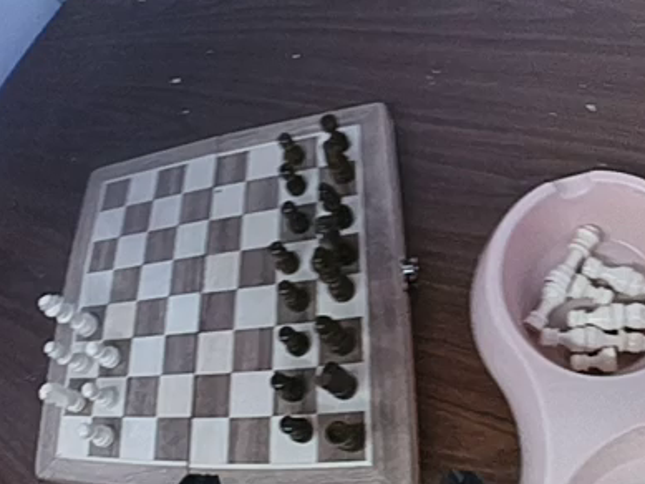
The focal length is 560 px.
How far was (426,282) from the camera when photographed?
1.244 ft

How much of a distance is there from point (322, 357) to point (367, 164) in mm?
146

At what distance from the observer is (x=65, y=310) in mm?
390

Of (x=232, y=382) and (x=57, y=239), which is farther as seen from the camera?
(x=57, y=239)

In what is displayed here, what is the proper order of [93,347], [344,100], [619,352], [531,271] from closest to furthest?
[619,352], [531,271], [93,347], [344,100]

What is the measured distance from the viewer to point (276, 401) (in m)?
0.347

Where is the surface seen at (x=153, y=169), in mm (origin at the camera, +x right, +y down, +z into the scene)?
(-149, -63, 480)

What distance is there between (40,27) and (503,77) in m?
0.766

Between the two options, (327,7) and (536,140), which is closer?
(536,140)

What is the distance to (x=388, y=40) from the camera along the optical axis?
0.499 meters

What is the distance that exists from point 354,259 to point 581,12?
0.313 m

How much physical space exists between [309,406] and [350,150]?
19.2 cm

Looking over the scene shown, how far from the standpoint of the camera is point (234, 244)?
0.413 metres

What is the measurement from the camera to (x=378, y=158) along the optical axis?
410mm

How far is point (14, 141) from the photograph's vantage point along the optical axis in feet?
2.073

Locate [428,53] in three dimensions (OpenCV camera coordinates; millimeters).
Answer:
(95, -166, 476)

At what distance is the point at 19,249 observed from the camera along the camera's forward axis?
0.532 meters

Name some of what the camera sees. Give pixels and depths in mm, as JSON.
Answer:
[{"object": "bowl", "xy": [499, 338], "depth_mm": 301}]
